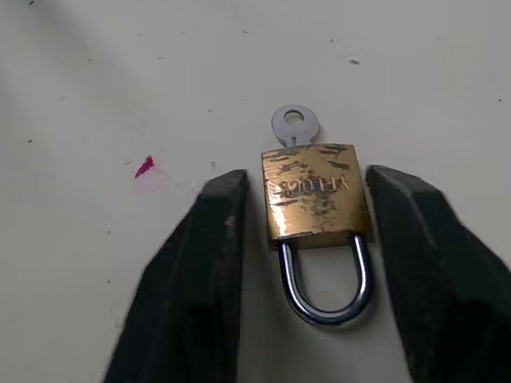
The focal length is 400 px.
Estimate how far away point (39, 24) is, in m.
0.138
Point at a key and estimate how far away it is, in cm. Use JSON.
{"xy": [292, 124], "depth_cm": 11.5}
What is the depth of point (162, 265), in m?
0.067
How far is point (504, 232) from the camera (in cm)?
10.1
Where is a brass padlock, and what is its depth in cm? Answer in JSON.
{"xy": [313, 191], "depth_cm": 9.8}
